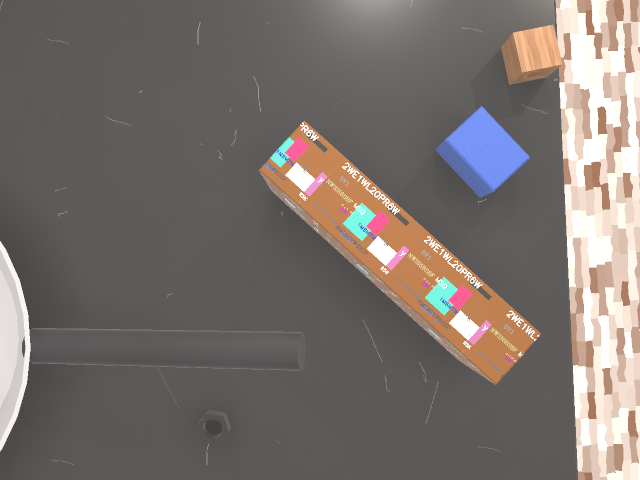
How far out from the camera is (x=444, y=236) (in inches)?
16.60

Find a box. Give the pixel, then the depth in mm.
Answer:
(397,254), 327 mm

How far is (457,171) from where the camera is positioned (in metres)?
0.418

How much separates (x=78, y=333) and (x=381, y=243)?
193 millimetres

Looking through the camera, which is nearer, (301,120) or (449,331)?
(449,331)

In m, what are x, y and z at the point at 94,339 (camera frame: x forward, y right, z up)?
(0.368, -0.135, -0.059)

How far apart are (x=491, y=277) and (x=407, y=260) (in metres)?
0.118

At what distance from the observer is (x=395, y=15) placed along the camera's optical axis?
428mm

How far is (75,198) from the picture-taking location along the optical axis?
1.385 ft

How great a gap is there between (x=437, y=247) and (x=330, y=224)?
0.058 metres

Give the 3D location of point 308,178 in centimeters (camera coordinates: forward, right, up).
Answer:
(32.9, -0.6, 3.3)

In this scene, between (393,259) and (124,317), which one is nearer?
(393,259)

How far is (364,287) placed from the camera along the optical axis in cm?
42.0

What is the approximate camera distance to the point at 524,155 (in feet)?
1.274

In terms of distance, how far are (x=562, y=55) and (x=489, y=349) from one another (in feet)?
3.769

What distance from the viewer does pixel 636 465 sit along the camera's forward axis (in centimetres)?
125.9

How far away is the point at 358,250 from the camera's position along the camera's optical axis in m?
0.327
